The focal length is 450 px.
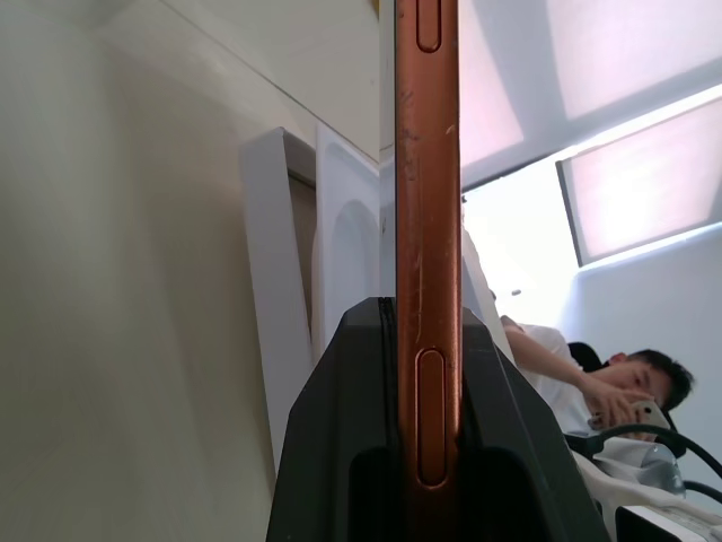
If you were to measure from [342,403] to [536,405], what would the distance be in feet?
0.095

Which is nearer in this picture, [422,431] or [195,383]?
[422,431]

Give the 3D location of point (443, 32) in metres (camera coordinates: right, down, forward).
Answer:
(0.013, -0.037, 0.067)

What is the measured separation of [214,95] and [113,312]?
0.133m

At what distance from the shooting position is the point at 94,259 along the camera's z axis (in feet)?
0.429

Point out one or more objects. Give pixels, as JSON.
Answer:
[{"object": "seated person", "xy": [615, 383]}]

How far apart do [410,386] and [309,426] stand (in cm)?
1.5

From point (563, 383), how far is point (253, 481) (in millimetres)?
882

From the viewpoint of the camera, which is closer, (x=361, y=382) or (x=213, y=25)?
(x=361, y=382)

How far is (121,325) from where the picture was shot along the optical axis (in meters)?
0.131

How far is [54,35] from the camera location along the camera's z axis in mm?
145

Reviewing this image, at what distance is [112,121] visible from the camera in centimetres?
15.5

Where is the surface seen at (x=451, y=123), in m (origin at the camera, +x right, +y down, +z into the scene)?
(0.014, -0.022, 0.066)

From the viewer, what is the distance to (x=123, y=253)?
141 mm

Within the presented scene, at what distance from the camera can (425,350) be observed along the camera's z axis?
62 millimetres

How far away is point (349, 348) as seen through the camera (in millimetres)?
73

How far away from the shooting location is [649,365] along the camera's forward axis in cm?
101.5

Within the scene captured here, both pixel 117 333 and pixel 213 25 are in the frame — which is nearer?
pixel 117 333
